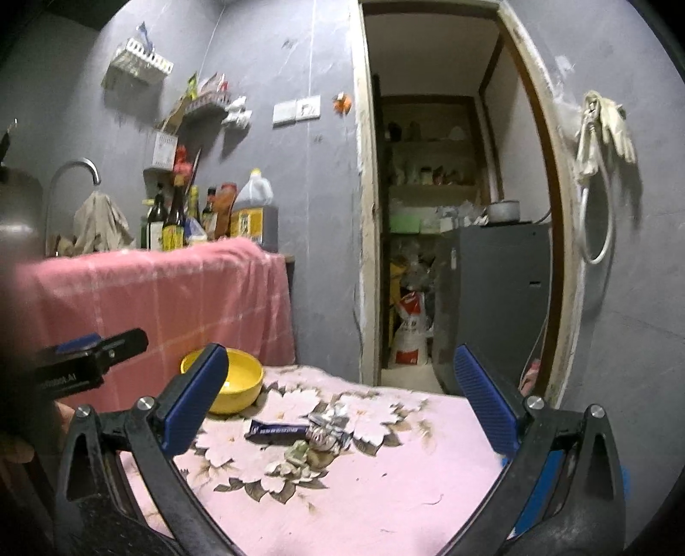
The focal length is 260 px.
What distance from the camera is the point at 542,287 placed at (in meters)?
0.952

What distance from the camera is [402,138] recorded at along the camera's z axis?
6.265 feet

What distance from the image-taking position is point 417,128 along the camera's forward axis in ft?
6.139

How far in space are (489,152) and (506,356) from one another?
151.2 centimetres

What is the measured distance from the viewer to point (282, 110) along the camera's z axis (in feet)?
2.563

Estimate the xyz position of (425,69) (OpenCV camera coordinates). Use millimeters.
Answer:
(661, -1524, 1454)

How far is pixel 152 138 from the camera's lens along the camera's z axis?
690mm

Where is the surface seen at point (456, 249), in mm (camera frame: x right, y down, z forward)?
(525, -97, 1077)

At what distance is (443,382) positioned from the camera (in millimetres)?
1215

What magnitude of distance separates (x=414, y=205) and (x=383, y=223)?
0.548 metres

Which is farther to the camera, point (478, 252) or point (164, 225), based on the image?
point (478, 252)

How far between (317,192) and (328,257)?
20.3cm

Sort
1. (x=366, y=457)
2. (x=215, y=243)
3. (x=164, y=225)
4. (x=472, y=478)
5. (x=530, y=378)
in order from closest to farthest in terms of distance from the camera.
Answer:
(x=472, y=478)
(x=366, y=457)
(x=215, y=243)
(x=164, y=225)
(x=530, y=378)

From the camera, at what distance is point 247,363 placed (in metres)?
0.430

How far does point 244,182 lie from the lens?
0.834 m

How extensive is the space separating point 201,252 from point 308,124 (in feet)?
1.937

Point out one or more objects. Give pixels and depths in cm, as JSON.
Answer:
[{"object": "white sack", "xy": [411, 338], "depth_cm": 161.2}, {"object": "dark blue wrapper", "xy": [276, 431], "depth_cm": 28.4}, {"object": "bottle labels", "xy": [171, 235], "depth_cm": 66.8}]

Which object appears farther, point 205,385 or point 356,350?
point 356,350
